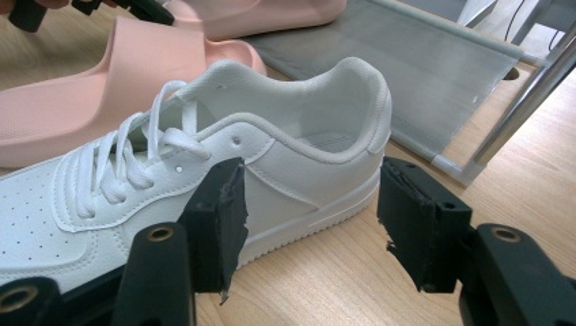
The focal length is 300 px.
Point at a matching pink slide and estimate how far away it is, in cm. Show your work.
Position in the image: (227, 18)
Endpoints: (175, 20), (333, 20)
Size in the image = 333 − 175 = 158 px
True size ≈ 20.6 cm
Distance from the camera = focal length × true size / size in the image = 300 × 20.6 / 158 = 39.1 cm
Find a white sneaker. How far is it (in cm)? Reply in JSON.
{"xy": [304, 128], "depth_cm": 23.2}
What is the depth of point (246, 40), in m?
0.377
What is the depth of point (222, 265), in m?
0.072
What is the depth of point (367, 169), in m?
0.183
